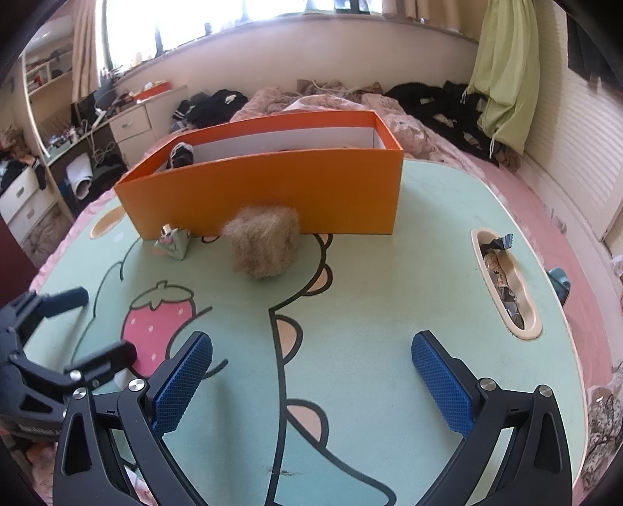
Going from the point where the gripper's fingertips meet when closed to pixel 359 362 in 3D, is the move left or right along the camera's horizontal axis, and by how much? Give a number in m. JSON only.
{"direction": "right", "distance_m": 0.023}

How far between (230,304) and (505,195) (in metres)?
0.82

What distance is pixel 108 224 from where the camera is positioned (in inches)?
10.13

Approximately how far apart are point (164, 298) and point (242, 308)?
0.213 ft

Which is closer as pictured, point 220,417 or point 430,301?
point 220,417

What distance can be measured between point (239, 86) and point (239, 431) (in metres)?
1.59

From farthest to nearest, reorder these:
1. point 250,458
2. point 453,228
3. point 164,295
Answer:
1. point 453,228
2. point 164,295
3. point 250,458

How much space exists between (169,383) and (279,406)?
0.05m

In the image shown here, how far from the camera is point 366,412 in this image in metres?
0.09

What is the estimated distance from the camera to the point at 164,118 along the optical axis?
1043 millimetres

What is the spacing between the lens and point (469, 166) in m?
0.56

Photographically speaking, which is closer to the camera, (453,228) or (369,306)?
(369,306)

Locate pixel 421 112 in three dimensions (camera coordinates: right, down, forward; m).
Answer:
(0.547, -0.752, 0.915)

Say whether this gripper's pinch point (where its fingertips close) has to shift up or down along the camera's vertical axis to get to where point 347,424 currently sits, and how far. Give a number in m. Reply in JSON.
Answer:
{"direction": "down", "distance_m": 0.035}

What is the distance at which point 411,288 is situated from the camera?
13.8 centimetres

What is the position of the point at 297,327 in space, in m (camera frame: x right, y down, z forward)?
(-0.007, 0.034, 0.128)

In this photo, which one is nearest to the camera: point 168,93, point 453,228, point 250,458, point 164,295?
point 250,458

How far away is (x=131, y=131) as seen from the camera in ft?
3.19

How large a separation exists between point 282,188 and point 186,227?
9.6cm

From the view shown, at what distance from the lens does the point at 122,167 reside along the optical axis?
1.18 meters

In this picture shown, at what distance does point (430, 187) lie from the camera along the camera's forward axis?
219 mm

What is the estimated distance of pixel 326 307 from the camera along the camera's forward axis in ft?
0.44

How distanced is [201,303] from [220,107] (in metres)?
1.35

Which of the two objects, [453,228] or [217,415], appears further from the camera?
[453,228]

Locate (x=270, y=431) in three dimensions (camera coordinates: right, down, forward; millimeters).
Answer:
(-18, 76, 89)

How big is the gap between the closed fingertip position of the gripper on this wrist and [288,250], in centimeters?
4.9

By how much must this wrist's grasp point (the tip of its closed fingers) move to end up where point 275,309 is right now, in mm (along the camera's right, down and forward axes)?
(-21, -10, 8)
